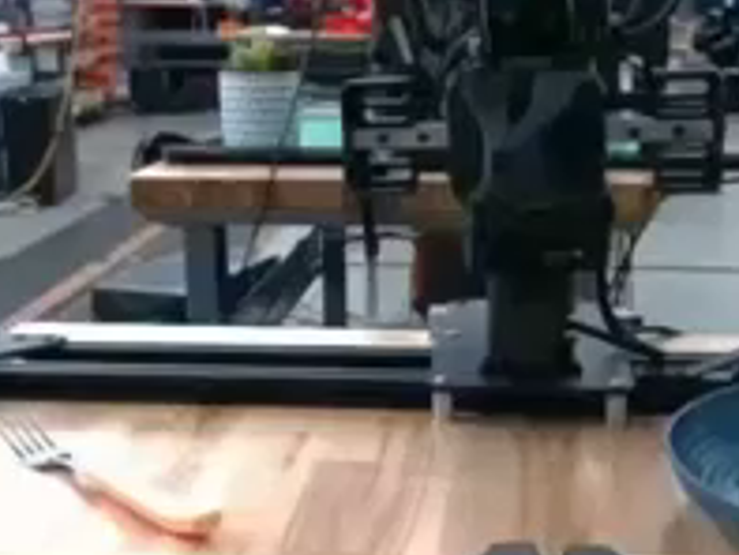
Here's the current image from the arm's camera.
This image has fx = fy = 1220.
Q: Depth estimate for the surface at (286, 61), please.
A: Relative to the camera, the surface at (286, 61) sits at a depth of 6.8 ft.
Q: Find the distance between the surface at (628, 406) and the camera.
A: From the viewpoint of this photo, the surface at (628, 406) is 2.5 ft away.
Q: How far away from the viewer does the surface at (28, 110) sit?
A: Judging by eye, the surface at (28, 110) is 18.8 ft from the camera.
Q: How far away does the surface at (185, 211) sit from the point where this was shot?
A: From where the picture was taken, the surface at (185, 211) is about 6.1 ft away.
Q: Is the surface at (155, 181) more distant from the camera than 4 ft?
A: yes
Q: Tell me the distance from the viewpoint to the surface at (5, 39).
A: Looking through the camera, the surface at (5, 39) is about 18.0 ft away.
Q: Length of the straight line joining the surface at (628, 406) and the surface at (155, 181)?
A: The distance from the surface at (628, 406) to the surface at (155, 181) is 4.0 ft.
Q: distance camera the surface at (286, 493)
A: From where the picture was taken, the surface at (286, 493) is about 2.1 ft away.
